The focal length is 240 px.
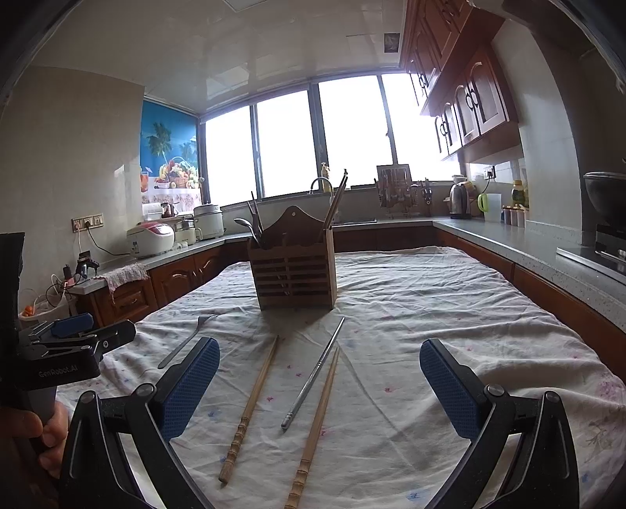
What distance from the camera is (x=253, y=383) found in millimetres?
239

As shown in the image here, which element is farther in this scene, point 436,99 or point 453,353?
point 436,99

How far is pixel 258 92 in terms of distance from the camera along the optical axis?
199.9 cm

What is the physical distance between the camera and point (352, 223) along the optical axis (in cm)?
150.2

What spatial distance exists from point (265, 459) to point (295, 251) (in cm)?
32.0

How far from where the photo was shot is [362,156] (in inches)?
79.00

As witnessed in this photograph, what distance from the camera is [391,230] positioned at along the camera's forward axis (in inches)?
54.88

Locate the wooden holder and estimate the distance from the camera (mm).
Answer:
(295, 270), 418 mm

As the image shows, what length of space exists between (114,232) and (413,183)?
221.8 cm

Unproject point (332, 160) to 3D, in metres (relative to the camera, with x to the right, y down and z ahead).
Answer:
(0.131, -1.000, 2.077)

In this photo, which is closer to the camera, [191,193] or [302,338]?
[302,338]

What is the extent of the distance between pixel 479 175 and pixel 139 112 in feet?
9.26

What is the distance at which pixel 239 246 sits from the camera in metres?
1.65

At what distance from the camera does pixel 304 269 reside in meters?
0.41

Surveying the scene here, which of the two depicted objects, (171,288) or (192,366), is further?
(171,288)

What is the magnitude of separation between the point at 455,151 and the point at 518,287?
132.1cm

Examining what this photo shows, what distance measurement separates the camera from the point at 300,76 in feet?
6.03

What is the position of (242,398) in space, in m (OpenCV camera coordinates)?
(-0.078, 0.134, 0.214)
